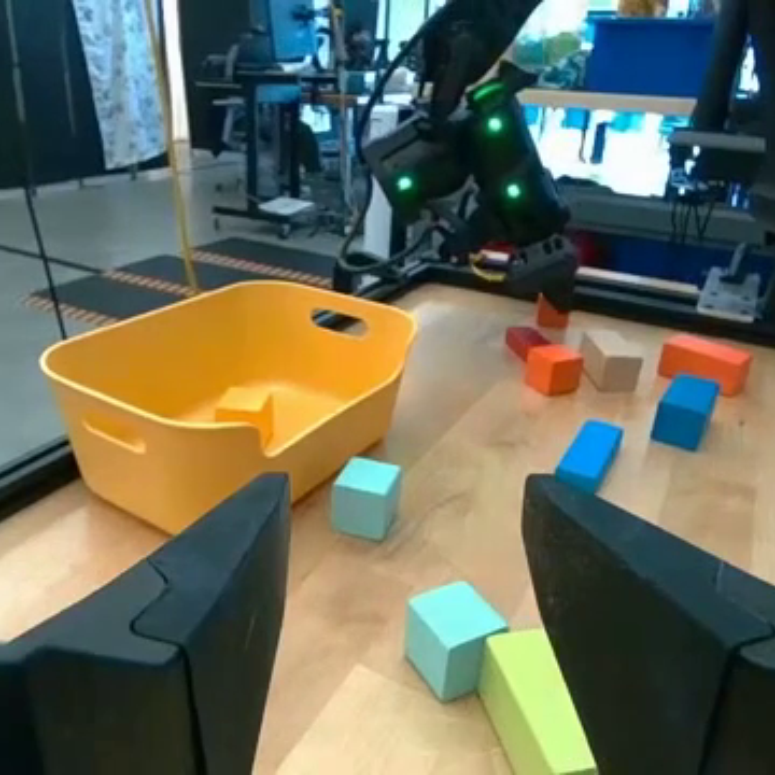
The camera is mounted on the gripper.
If the small orange cube at (246, 401) stays put and the light-blue cube at (453, 621) is nudged so they separate, which way is the light-blue cube at (453, 621) nudged, right or left, as the camera sees it?

Right

Of the light-blue cube at (453, 621) and the small orange cube at (246, 401), how many sit further right in the photo than the small orange cube at (246, 401): one or none?

One

In top-left-origin pixel coordinates, is the y of the small orange cube at (246, 401) minus the y of the light-blue cube at (453, 621) positive or negative?

Negative

